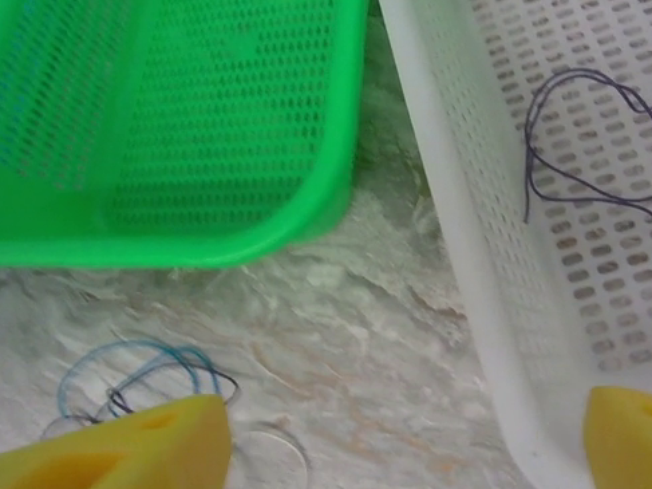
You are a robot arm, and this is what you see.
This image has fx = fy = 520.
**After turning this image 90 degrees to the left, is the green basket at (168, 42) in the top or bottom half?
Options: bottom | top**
bottom

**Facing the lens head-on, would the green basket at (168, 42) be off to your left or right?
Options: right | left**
right

